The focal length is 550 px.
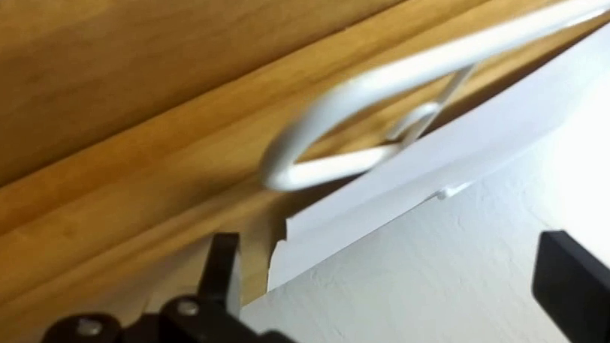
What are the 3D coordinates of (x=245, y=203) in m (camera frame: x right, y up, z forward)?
(-0.017, -0.009, 0.155)

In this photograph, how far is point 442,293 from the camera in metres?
0.399

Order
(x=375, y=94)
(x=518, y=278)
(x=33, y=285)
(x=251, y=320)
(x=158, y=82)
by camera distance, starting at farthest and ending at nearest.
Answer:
1. (x=518, y=278)
2. (x=251, y=320)
3. (x=158, y=82)
4. (x=33, y=285)
5. (x=375, y=94)

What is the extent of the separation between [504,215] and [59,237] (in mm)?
368

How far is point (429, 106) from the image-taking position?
0.498 feet

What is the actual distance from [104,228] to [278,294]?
0.861 ft

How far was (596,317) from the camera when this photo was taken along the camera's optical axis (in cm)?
13.2

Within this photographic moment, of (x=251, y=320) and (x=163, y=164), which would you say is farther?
(x=251, y=320)

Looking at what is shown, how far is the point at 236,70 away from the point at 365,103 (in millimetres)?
70

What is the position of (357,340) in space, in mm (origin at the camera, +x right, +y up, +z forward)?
(36, -116, 377)

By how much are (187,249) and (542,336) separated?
325mm

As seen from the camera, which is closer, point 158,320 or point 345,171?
point 158,320

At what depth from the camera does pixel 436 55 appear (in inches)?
4.69

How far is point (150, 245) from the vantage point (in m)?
0.146

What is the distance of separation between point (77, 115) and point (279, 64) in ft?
0.203

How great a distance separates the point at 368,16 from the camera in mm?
189

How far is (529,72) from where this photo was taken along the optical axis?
179 millimetres

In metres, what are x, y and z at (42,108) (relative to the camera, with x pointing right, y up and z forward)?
(-0.069, 0.017, 0.143)

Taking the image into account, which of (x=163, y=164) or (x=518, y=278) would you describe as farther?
(x=518, y=278)

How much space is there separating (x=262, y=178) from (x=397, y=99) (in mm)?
46

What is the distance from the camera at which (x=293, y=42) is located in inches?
6.96

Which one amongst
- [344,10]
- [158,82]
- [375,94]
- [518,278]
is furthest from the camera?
[518,278]

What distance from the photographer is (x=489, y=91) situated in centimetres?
17.3
